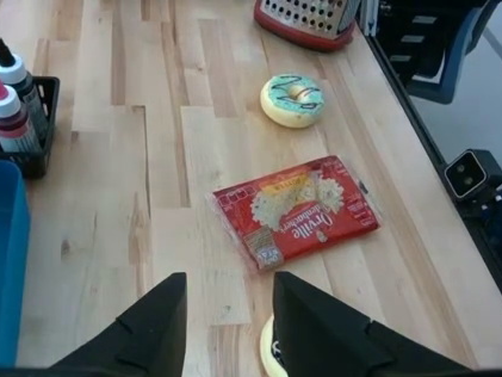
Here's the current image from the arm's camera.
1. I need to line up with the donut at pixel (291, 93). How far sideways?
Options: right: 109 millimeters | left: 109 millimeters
right: 109 millimeters
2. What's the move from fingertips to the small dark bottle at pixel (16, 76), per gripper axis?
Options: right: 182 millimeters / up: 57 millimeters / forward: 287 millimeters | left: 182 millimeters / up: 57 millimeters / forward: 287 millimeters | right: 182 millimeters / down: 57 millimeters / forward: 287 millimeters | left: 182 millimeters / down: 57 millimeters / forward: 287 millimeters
left: 182 millimeters / up: 57 millimeters / forward: 287 millimeters
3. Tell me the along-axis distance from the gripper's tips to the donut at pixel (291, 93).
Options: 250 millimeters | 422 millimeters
422 millimeters
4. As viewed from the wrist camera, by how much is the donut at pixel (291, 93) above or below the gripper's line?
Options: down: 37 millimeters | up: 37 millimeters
up: 37 millimeters
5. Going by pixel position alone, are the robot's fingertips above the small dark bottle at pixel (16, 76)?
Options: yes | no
no
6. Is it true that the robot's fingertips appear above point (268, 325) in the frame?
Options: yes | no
yes
